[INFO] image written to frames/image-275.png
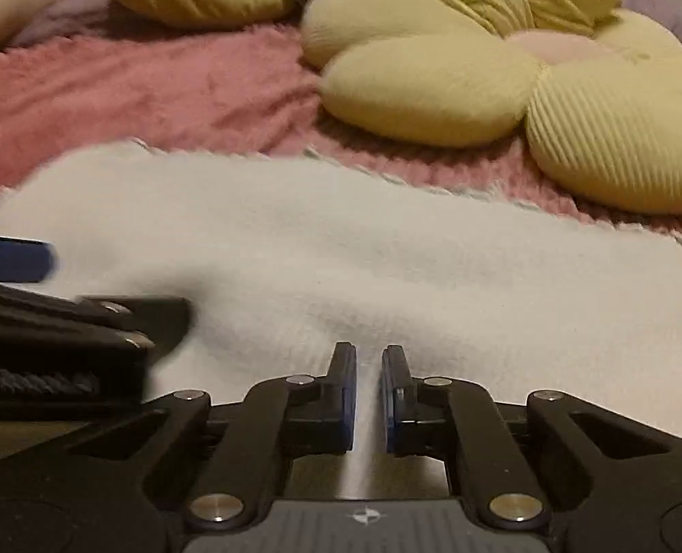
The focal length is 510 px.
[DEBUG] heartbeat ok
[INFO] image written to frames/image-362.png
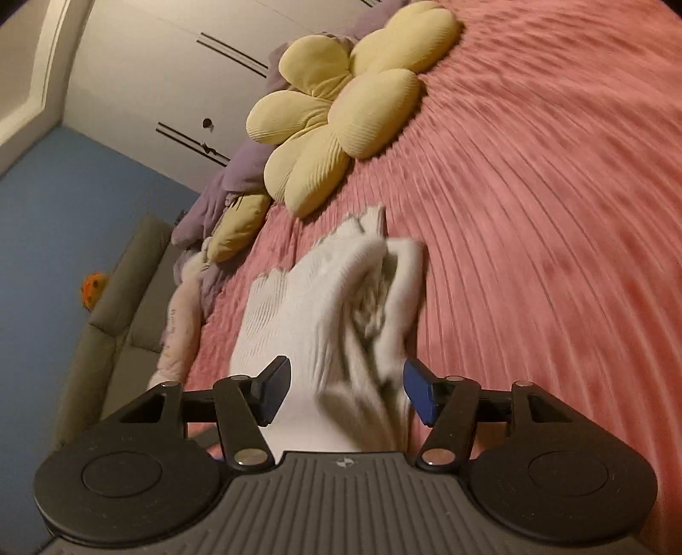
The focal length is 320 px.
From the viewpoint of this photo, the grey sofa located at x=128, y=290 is 151.4 cm away.
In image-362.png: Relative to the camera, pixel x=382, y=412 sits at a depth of 17.6 cm.
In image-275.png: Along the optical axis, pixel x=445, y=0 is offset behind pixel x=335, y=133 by 9.7 cm.
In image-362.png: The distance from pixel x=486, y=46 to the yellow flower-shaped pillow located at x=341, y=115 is 24.7 cm.
